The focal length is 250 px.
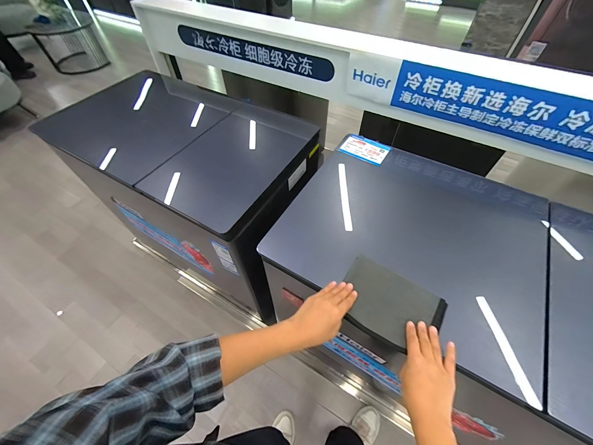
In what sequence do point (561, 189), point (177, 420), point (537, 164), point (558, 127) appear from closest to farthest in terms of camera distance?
point (177, 420), point (558, 127), point (561, 189), point (537, 164)

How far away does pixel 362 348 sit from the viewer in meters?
0.724

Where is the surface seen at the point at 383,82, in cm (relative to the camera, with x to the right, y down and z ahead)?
(29.5, -47.3, 85.0)

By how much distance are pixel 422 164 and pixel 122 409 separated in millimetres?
1071

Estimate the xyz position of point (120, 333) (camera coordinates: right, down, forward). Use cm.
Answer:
(-97.4, 61.8, 139.5)

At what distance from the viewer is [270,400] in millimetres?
1187

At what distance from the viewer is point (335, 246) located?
883mm

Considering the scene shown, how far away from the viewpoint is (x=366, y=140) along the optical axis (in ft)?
2.804

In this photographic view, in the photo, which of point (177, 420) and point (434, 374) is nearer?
point (177, 420)

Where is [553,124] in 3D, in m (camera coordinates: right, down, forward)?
(0.712, -0.272, 0.697)

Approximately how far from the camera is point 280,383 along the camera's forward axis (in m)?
1.218

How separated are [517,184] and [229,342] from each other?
6.668ft

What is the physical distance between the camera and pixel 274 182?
757 mm

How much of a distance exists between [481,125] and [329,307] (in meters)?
0.801

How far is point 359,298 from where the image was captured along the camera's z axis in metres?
0.511

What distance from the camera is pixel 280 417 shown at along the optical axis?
43.93 inches

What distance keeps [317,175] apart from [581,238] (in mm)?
940

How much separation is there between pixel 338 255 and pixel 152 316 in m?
1.205

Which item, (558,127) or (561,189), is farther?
(561,189)

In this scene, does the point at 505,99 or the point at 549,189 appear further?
the point at 549,189

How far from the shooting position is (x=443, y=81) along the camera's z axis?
2.481 ft

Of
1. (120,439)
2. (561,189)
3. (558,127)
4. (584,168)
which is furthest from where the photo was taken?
(561,189)

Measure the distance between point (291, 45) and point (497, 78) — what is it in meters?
0.692
